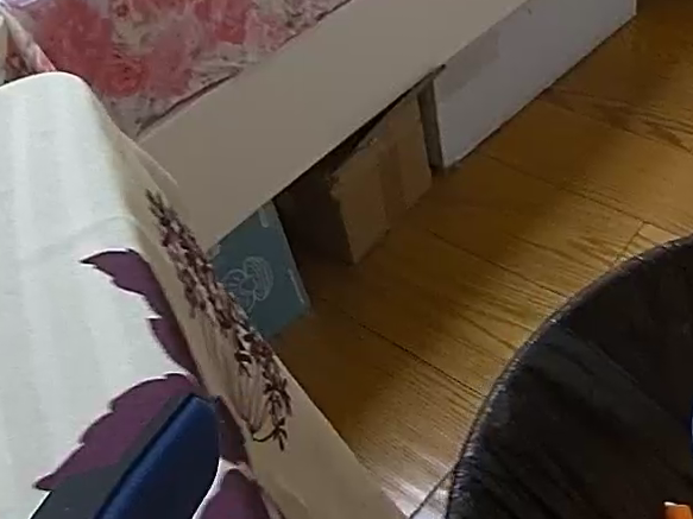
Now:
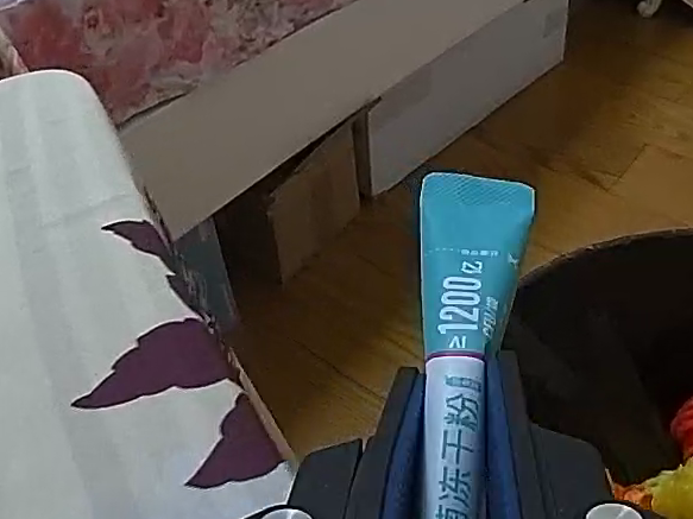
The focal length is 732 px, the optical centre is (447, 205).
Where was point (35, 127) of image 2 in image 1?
[22, 144]
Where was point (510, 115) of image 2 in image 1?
[584, 75]
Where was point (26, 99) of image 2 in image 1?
[18, 110]
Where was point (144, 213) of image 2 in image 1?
[132, 237]
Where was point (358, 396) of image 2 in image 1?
[430, 378]
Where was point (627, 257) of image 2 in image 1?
out of view
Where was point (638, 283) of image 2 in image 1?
out of view
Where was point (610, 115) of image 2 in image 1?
[687, 71]
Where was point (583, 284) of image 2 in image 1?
[658, 289]
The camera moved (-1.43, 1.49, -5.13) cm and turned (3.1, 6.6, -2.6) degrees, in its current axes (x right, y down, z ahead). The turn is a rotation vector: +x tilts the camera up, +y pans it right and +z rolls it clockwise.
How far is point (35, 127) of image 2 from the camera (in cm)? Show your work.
In image 1: (22, 144)
Lens distortion: too large to triangulate
Depth ≈ 29.4 cm
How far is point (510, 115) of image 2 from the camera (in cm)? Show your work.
In image 1: (584, 75)
Lens distortion: small
With the camera's turn undone = (584, 75) rotated by (-3.1, -6.6, 2.6) degrees = (502, 121)
Shift in x = 502 - 510 = -8 px, too small to triangulate
Depth ≈ 144.3 cm
